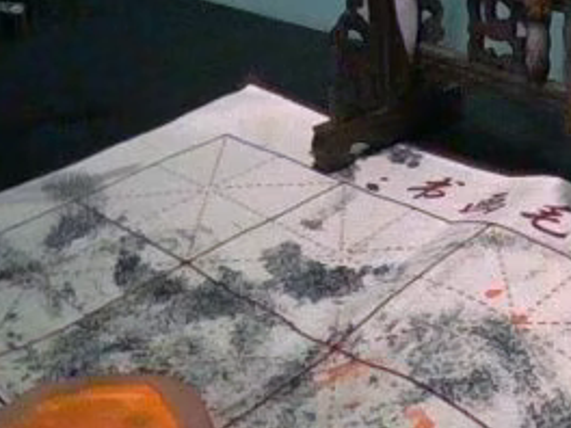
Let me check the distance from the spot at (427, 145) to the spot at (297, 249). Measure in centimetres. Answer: approx 11.8 centimetres
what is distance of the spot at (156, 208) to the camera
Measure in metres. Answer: Depth: 0.449 metres.
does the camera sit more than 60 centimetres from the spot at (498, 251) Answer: No
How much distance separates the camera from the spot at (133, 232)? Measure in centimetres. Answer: The depth is 43.2 centimetres.
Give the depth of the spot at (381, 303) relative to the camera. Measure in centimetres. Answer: Maybe 34.3 centimetres.
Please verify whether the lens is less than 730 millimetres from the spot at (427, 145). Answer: Yes
